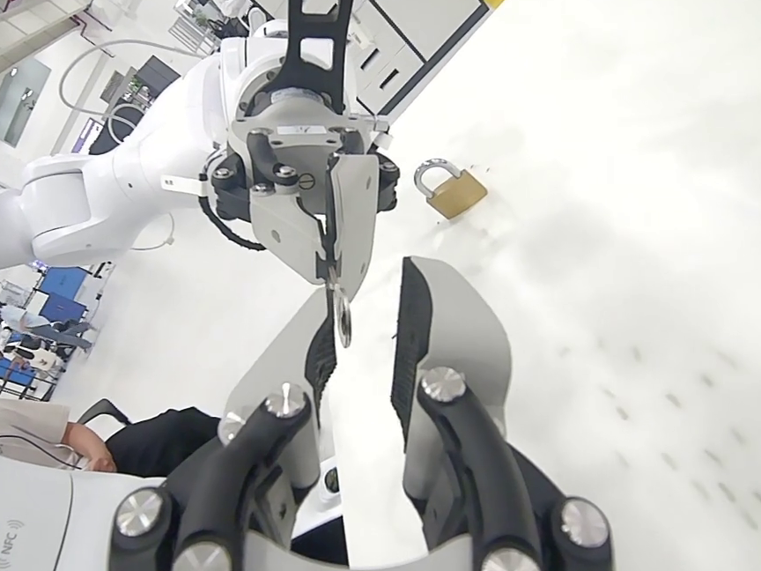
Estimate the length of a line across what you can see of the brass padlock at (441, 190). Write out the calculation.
Actual size ~ 3.8 cm
Edges: (429, 203), (461, 171)
Size in pixels = sqrt((461 - 429)**2 + (203 - 171)**2) = 45 px
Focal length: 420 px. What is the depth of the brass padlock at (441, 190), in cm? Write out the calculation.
Distance from the camera = focal length * actual size / size in pixels = 420 * 3.8 / 45 = 35.5 cm
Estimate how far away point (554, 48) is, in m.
0.381
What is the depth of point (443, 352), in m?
0.097
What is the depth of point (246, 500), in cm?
7.1
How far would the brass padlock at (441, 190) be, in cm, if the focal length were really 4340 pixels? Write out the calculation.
Distance from the camera = focal length * actual size / size in pixels = 4340 * 3.8 / 45 = 366.5 cm
